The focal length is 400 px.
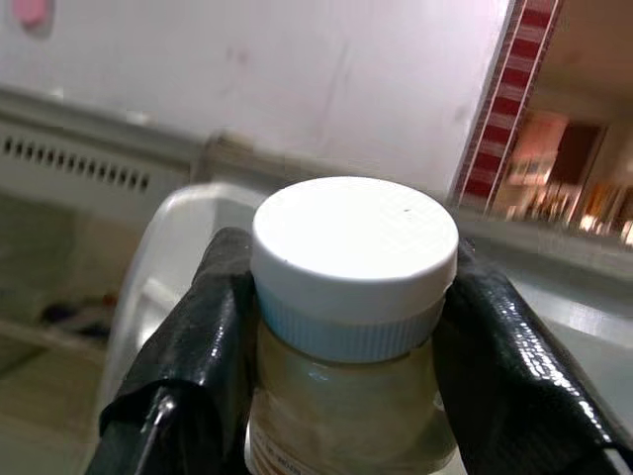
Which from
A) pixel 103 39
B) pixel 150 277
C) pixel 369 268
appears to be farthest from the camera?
pixel 103 39

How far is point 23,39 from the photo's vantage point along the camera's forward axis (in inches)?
34.09

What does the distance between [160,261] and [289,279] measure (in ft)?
0.908

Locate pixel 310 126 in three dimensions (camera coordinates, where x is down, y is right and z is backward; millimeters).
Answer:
(-225, -12, -836)

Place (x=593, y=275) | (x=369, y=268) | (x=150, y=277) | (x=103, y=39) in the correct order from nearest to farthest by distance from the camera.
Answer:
(x=369, y=268)
(x=593, y=275)
(x=150, y=277)
(x=103, y=39)

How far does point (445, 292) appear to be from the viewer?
6.9 centimetres

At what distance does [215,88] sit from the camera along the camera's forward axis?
843 millimetres

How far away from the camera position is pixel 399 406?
74mm

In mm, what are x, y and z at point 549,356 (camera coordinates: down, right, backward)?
(18, 34, -58)

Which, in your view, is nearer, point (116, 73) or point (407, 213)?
point (407, 213)

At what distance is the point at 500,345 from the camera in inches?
2.36

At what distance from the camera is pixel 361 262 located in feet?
0.203

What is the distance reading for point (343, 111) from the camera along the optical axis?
0.822 meters

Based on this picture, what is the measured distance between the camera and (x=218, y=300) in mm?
65

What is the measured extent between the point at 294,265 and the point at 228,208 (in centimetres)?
28.4

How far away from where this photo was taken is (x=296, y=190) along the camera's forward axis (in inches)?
3.31

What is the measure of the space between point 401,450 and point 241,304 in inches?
1.74

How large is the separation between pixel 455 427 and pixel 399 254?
0.038m

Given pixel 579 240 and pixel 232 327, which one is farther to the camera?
pixel 579 240

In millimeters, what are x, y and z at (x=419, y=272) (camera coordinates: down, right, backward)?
(6, 16, -61)

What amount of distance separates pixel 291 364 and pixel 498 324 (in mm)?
35

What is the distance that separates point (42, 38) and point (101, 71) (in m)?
0.145
